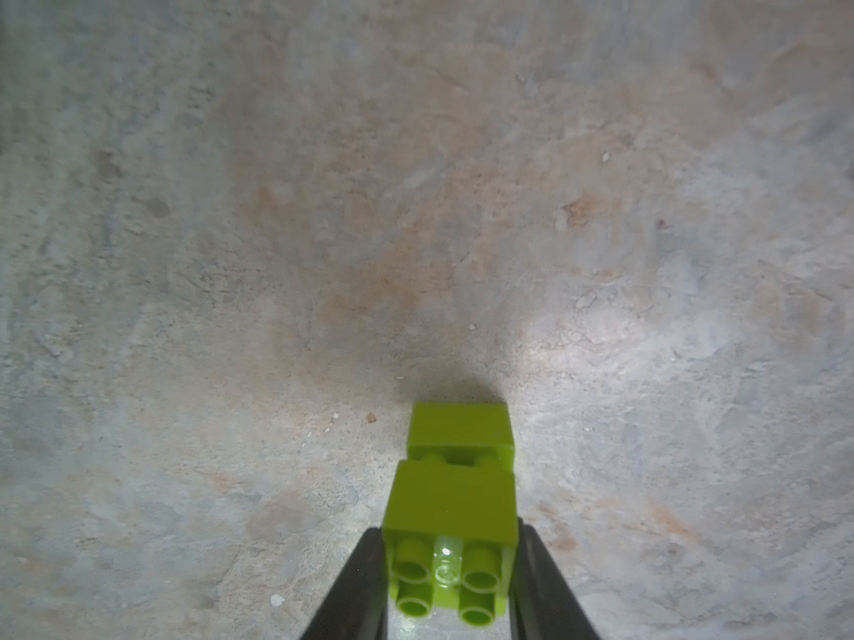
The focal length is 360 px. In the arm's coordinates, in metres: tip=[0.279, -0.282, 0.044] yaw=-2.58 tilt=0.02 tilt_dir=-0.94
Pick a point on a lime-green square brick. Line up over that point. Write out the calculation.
Lime-green square brick: pixel (451, 510)
Going straight down, the gripper lands at: (454, 539)
Gap right in the image ≈ 0.000 m
Gap up in the image ≈ 0.014 m
Image right, in the arm's axes = (cos(yaw), sin(yaw)) = (cos(-2.58), sin(-2.58)) = (-0.846, -0.533)
Image up, in the arm's axes = (-sin(yaw), cos(yaw)) = (0.533, -0.846)
Move = gap right × image right + gap up × image up = 0.000 × (-0.846, -0.533) + 0.014 × (0.533, -0.846) = (0.007, -0.012) m
Goal = tip + move = (0.279, -0.282) + (0.007, -0.012) = (0.286, -0.294) m
Length of the move = √(0.007² + (-0.012)²) = 0.014 m
Already lined up (within 0.02 m)? 0.014 < 0.02, so yes
